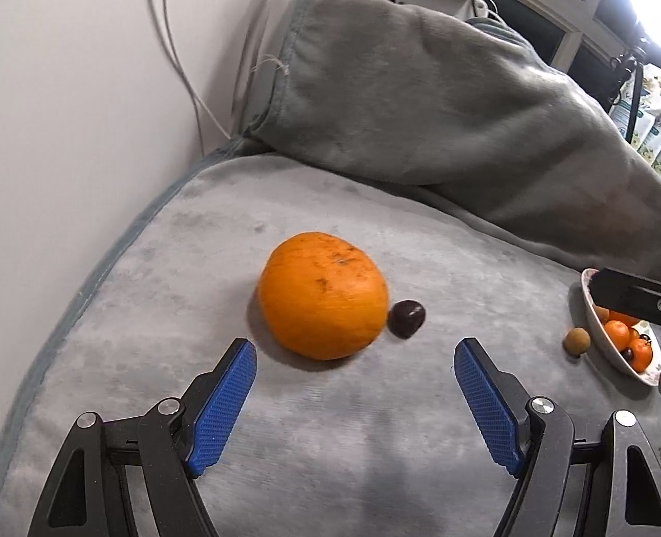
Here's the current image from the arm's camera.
[request] Find the depth of the grey blanket at [310, 430]. In cm, please. Return JSON.
[reply] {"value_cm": 14.1}
[request] depth of the small brown fruit at [577, 341]
In cm, please. Return JSON.
[reply] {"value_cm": 21.7}
[request] Distance from the grey blanket at [310, 430] to the plate at [612, 354] (cm)? Return JSON.
[reply] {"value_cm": 29.3}
[request] What's the as-the-crow-flies distance from the big orange at [323, 296] to the small brown fruit at [577, 341] (cm)? Return JSON.
[reply] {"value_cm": 24.5}
[request] Measured from the camera, is the big orange at [323, 296] farther than the small dark fruit at [405, 318]? Return JSON.
[reply] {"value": false}
